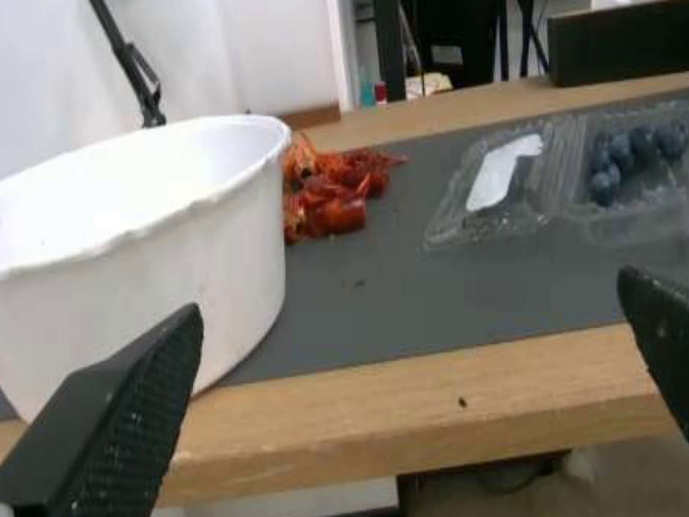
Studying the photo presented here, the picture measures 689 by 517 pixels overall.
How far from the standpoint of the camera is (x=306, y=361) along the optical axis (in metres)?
0.31

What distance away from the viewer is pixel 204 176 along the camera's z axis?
434 mm

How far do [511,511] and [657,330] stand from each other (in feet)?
3.80

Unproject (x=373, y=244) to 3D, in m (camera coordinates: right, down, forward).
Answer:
(0.025, -0.009, 0.418)

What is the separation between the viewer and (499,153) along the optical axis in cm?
45.4

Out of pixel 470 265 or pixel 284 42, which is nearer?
pixel 470 265

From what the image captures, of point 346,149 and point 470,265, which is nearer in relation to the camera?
point 470,265

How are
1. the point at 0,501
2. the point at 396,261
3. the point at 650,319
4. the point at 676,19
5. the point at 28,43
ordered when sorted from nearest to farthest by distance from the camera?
the point at 0,501 < the point at 650,319 < the point at 396,261 < the point at 676,19 < the point at 28,43

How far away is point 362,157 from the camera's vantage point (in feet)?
1.72

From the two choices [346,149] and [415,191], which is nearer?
[415,191]

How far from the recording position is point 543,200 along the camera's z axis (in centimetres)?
37.7

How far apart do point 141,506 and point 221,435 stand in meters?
0.18

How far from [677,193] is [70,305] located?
0.41 meters

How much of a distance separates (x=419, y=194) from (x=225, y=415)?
0.28m

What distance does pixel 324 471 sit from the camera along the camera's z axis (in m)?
0.26

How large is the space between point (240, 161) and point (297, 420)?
202mm

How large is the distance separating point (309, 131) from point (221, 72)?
18.2 cm

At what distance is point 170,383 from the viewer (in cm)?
10.5

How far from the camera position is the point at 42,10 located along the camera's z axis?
81.7 centimetres

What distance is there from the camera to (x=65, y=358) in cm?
26.1

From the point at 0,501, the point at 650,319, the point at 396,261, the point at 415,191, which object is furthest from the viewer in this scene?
the point at 415,191

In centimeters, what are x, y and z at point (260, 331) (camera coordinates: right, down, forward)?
(-5.3, 3.5, 32.3)

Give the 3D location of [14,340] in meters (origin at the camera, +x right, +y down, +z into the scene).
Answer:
(-0.165, 0.031, 0.255)
